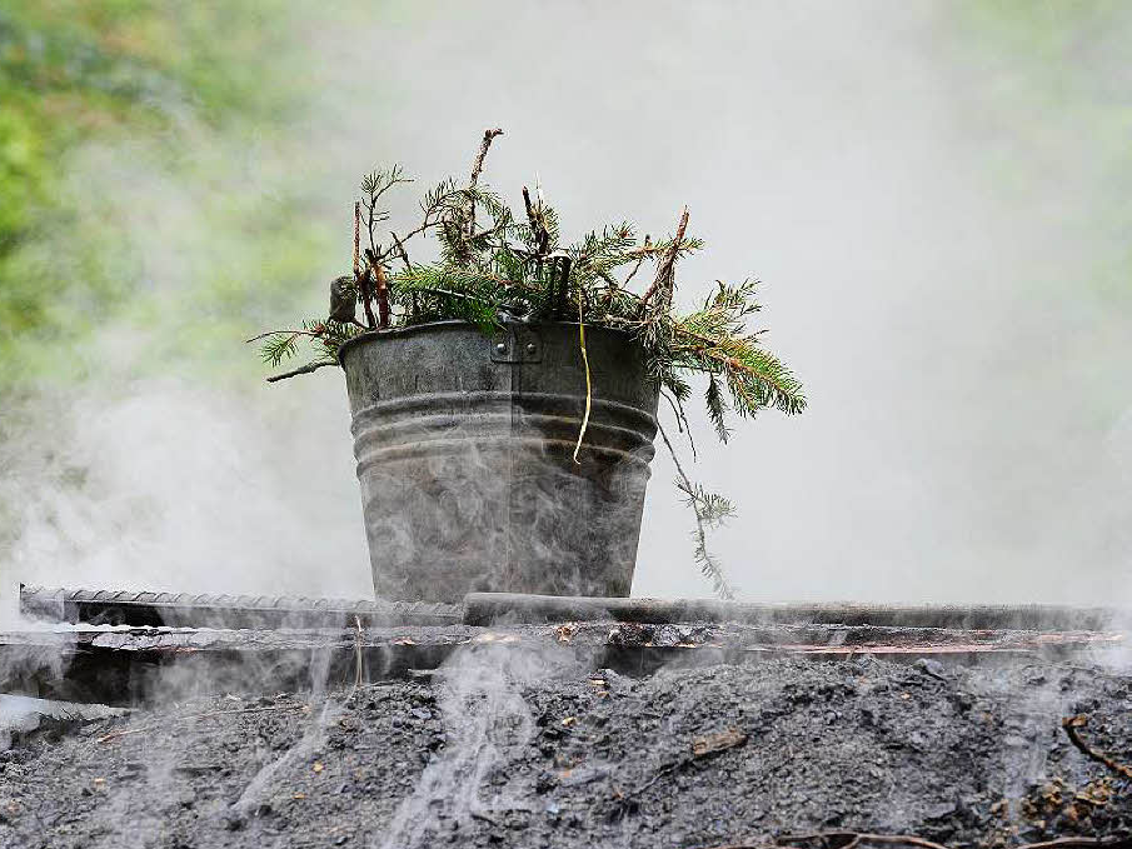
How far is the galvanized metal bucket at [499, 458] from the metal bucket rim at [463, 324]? Taking depth into account, the galvanized metal bucket at [499, 458] and the metal bucket rim at [463, 324] are 0.4 feet apart.
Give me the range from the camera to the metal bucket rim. The metal bucket rim has a depth from the camera of 5.8 feet.
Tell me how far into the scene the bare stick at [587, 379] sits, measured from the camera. Relative to the camera, the bare stick at [587, 379] sits at a depth of 5.8 feet.
